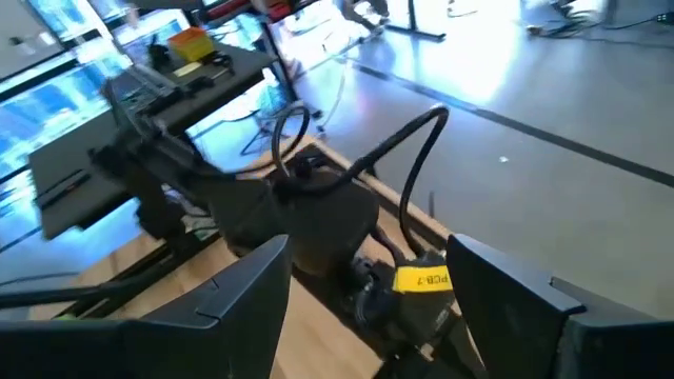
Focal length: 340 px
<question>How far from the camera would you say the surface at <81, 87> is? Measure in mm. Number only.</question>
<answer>2669</answer>
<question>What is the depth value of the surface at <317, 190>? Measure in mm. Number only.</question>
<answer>247</answer>
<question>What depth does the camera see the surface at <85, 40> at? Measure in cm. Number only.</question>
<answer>261.5</answer>
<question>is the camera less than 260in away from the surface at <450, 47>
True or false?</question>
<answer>True.</answer>
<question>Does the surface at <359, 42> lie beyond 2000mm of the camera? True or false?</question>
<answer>True.</answer>
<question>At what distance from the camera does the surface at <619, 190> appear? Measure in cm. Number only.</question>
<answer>156.2</answer>
